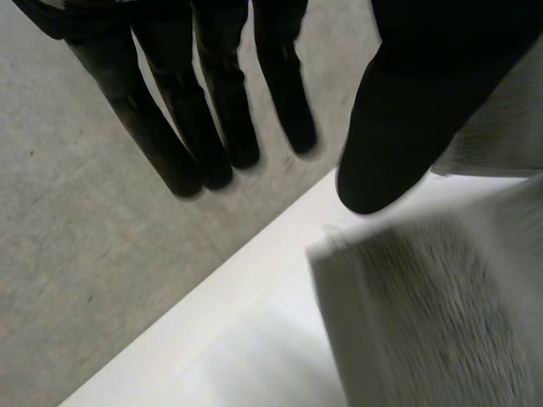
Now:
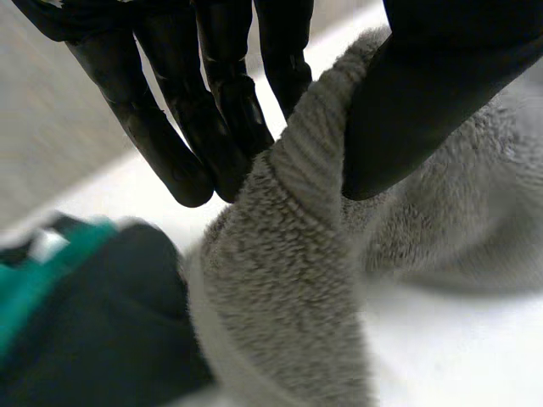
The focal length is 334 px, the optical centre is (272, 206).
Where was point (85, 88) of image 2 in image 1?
[54, 302]
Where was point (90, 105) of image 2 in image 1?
[59, 318]
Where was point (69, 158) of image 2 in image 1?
[32, 385]
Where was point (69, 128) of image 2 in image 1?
[34, 349]
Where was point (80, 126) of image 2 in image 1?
[47, 344]
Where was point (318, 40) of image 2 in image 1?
[298, 200]
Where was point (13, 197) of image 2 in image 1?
out of view
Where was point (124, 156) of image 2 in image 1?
[100, 366]
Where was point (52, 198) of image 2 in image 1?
out of view
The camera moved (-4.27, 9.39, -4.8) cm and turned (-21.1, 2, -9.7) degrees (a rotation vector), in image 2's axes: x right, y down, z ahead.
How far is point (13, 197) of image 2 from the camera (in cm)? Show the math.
Match in image 1: out of view, so can't triangulate
Depth by eye: about 56.1 cm
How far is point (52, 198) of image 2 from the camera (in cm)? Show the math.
Match in image 1: out of view, so can't triangulate
Depth by eye: about 59.3 cm
